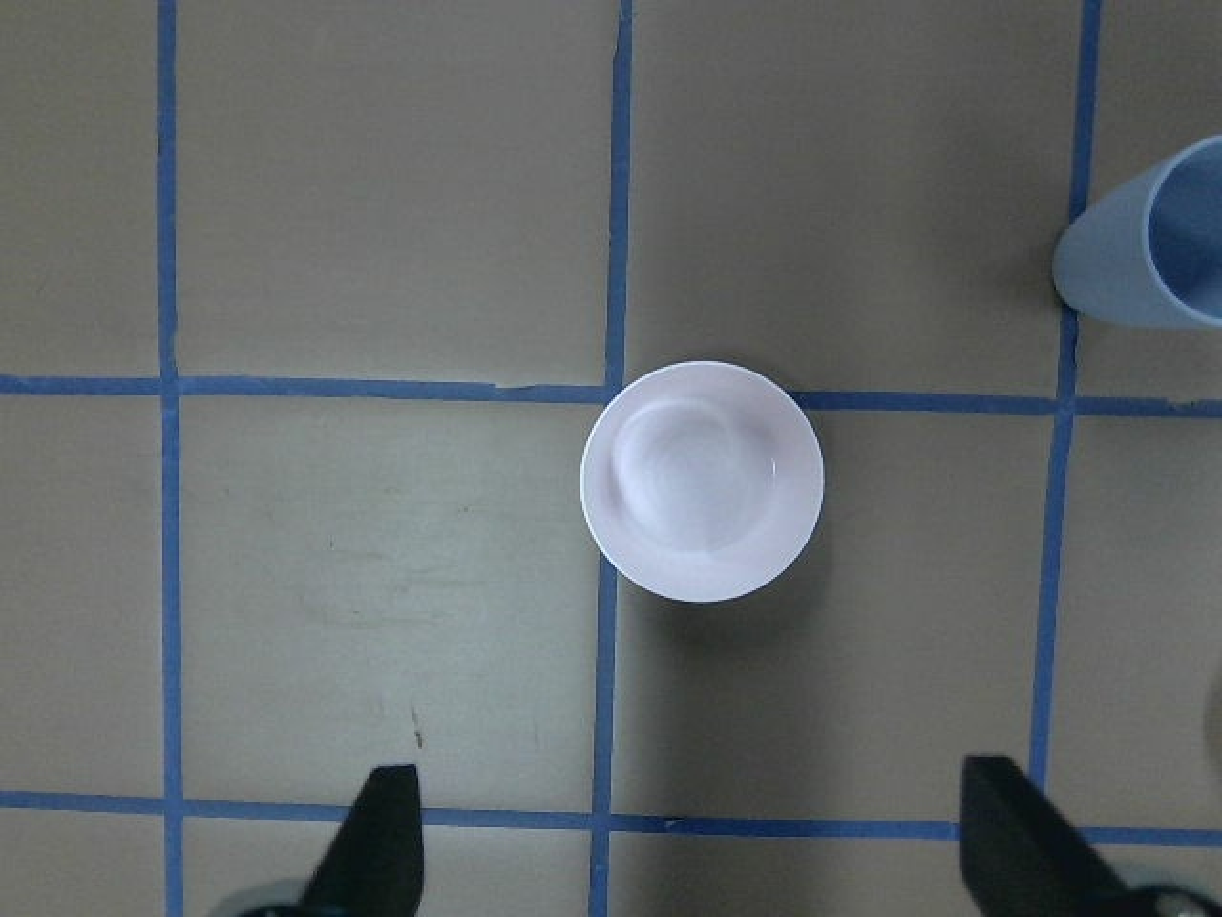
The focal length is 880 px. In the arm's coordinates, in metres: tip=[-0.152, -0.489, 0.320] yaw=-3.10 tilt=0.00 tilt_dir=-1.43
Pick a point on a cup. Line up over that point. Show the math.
Cup: at (1138, 258)
Where the gripper would land: (640, 509)
Error right in the picture ≈ 0.210 m
Error up in the picture ≈ 0.119 m
Picture right, in the arm's axes = (cos(yaw), sin(yaw)) = (cos(-3.10), sin(-3.10)) = (-0.999, -0.042)
Picture up, in the arm's axes = (-sin(yaw), cos(yaw)) = (0.042, -0.999)
Move = error right * picture right + error up * picture up = 0.210 * (-0.999, -0.042) + 0.119 * (0.042, -0.999) = (-0.205, -0.128) m
Goal = tip + move = (-0.152, -0.489) + (-0.205, -0.128) = (-0.357, -0.617) m
Length of the move = sqrt((-0.205)^2 + (-0.128)^2) = 0.242 m
Already lined up (within 0.02 m)? 0.242 >= 0.02, so no
